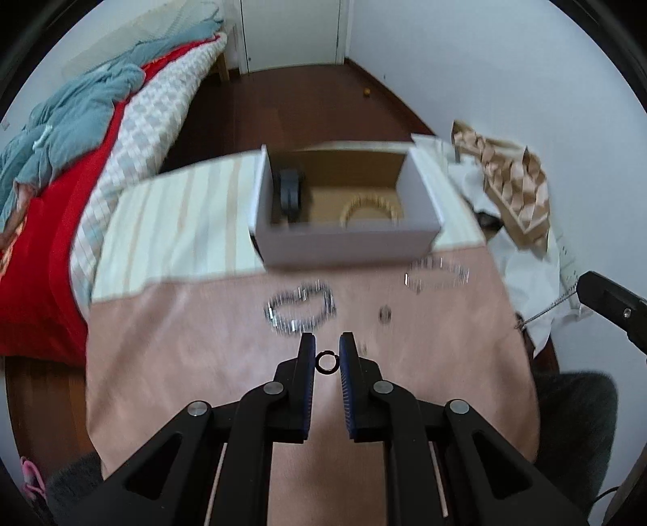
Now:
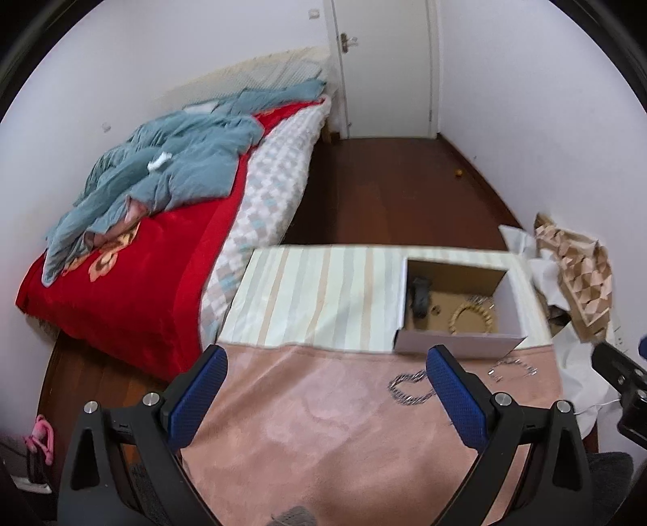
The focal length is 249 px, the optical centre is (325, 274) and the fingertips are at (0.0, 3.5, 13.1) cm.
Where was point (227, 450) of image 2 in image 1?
[120, 427]
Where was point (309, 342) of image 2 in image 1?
[167, 273]
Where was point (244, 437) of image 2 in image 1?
[129, 407]
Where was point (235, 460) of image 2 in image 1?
[128, 436]
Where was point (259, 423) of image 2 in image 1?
[137, 387]
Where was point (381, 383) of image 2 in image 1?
[256, 311]
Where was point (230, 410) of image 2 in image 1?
[107, 379]
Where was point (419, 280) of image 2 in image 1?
[285, 171]
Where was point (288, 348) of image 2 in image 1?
[148, 287]
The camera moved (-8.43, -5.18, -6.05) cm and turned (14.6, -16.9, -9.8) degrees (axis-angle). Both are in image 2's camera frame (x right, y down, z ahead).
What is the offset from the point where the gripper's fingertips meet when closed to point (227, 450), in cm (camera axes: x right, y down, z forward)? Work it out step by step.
In image 1: (120, 427)
Lens distortion: too large to triangulate
Estimated depth ≈ 24.9 cm
Right of the camera ≈ -13.0 cm
Down from the camera ≈ 23.4 cm
Offset = (right, down, depth) − fingertips = (-13.0, 23.4, 24.9) − (0.0, 3.5, 13.1) = (-13.0, 19.9, 11.8) cm
Is that point where the fingertips would close? no
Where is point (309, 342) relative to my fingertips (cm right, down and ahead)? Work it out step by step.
In image 1: (167, 273)
Lens distortion: too large to triangulate
Estimated depth ≈ 34.3 cm
Right of the camera ≈ -2.2 cm
Down from the camera ≈ 9.6 cm
Offset = (right, down, depth) − fingertips = (-2.2, 9.6, 34.3) − (0.0, 3.5, 13.1) = (-2.2, 6.1, 21.2) cm
Is that point where the fingertips would close? no
